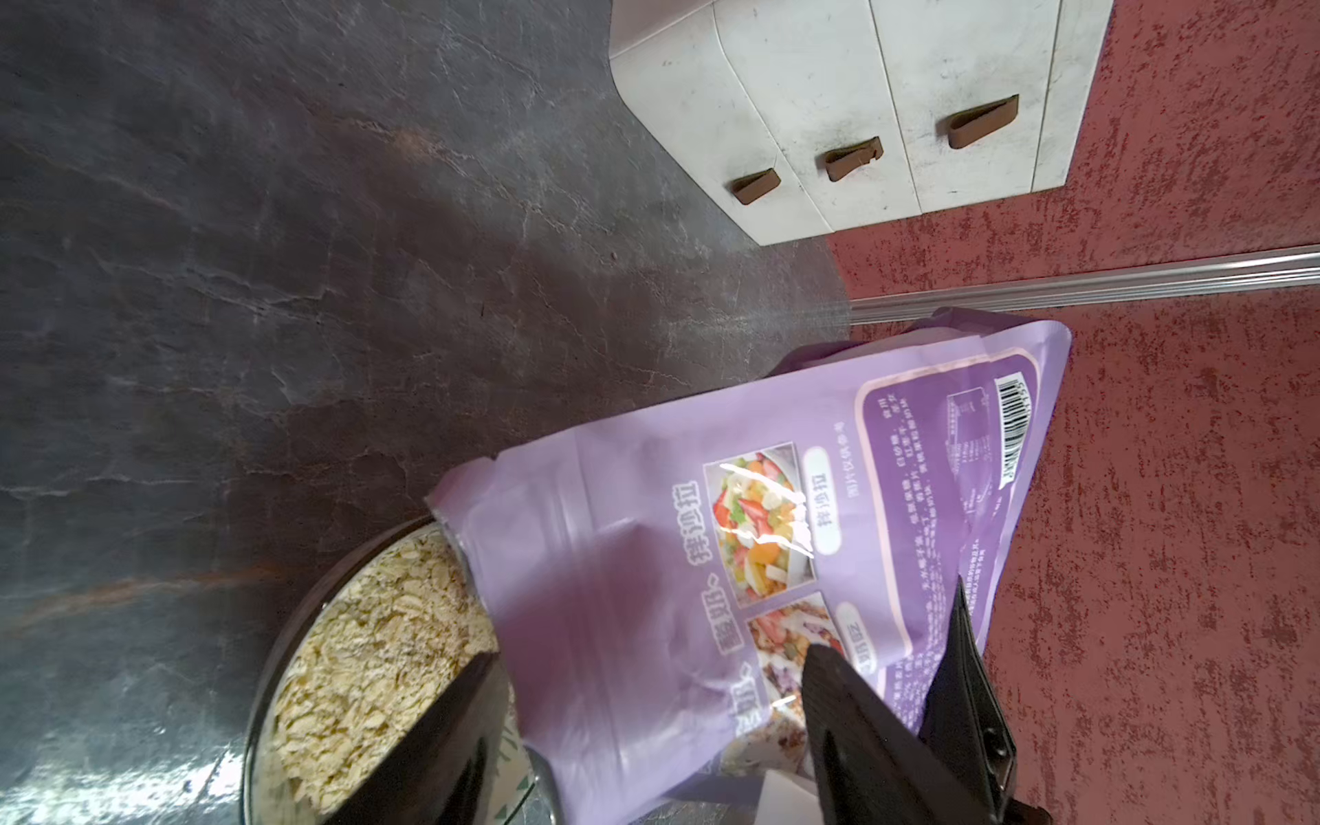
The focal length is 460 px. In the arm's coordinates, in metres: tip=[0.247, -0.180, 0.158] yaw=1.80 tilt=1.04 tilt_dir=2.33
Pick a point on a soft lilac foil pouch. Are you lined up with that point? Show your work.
Soft lilac foil pouch: pixel (863, 462)
Where the gripper would land, going straight down: (551, 631)
Error right in the image ≈ 0.077 m
Error up in the image ≈ 0.033 m
Image right, in the arm's axes = (cos(yaw), sin(yaw)) = (cos(1.80), sin(1.80)) = (-0.227, 0.974)
Image up, in the arm's axes = (-sin(yaw), cos(yaw)) = (-0.974, -0.227)
Move = error right × image right + error up × image up = 0.077 × (-0.227, 0.974) + 0.033 × (-0.974, -0.227) = (-0.050, 0.068) m
Target = tip + move = (0.247, -0.180) + (-0.050, 0.068) = (0.197, -0.112) m
Length of the move = √((-0.050)² + 0.068²) = 0.084 m
Lined up (within 0.02 m)? 0.084 ≥ 0.02, so no
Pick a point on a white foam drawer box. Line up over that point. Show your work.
White foam drawer box: pixel (836, 113)
Where the gripper would land, going straight down: (551, 631)
Error right in the image ≈ 0.243 m
Error up in the image ≈ 0.227 m
Image right, in the arm's axes = (cos(yaw), sin(yaw)) = (cos(1.80), sin(1.80)) = (-0.227, 0.974)
Image up, in the arm's axes = (-sin(yaw), cos(yaw)) = (-0.974, -0.227)
Move = error right × image right + error up × image up = 0.243 × (-0.227, 0.974) + 0.227 × (-0.974, -0.227) = (-0.276, 0.185) m
Target = tip + move = (0.247, -0.180) + (-0.276, 0.185) = (-0.029, 0.005) m
Length of the move = √((-0.276)² + 0.185²) = 0.332 m
Already lined up (within 0.02 m)? 0.332 ≥ 0.02, so no
